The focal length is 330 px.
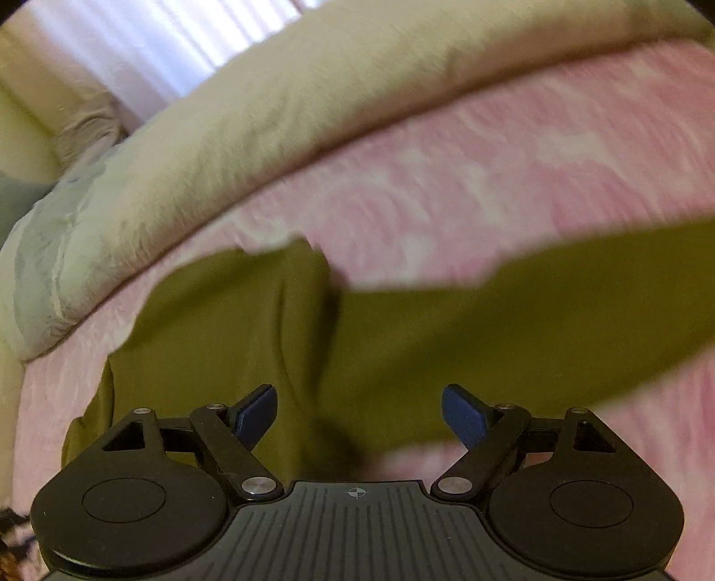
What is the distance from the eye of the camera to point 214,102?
1.362 feet

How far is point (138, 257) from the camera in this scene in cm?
43.3

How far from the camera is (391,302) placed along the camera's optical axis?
226 millimetres

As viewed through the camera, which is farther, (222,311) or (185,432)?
(222,311)

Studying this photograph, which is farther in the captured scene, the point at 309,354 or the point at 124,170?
the point at 124,170

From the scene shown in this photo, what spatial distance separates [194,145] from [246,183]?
106mm

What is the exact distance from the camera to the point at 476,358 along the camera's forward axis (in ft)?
0.603

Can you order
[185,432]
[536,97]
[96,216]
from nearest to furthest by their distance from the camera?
1. [185,432]
2. [536,97]
3. [96,216]

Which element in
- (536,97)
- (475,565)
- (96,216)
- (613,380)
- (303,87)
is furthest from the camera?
(96,216)

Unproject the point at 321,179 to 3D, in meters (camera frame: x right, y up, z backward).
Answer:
(-0.040, 0.143, -0.347)

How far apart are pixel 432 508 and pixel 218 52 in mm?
1679

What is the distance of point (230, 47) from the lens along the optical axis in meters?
1.055

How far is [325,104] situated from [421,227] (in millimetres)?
194

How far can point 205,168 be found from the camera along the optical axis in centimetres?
36.5

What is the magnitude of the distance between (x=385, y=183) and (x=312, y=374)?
19.4 cm

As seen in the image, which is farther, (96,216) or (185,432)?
(96,216)

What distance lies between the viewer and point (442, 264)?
23.8cm

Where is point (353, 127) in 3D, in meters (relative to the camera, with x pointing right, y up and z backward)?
(-0.005, 0.206, -0.338)

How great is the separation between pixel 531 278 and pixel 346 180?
0.723ft

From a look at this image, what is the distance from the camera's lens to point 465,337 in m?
0.189

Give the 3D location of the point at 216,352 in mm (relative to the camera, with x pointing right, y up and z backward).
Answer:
(-127, -38, -281)

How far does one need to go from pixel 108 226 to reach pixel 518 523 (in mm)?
608

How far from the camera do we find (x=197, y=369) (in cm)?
28.5
